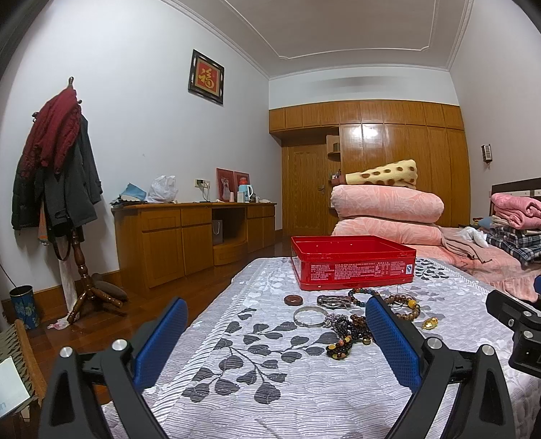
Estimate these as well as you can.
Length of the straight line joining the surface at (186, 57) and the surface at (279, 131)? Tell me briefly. Best guess: 2.28 m.
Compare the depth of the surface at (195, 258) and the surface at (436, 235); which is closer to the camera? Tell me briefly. Closer: the surface at (436, 235)
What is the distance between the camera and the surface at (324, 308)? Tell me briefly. 0.31 m, roughly.
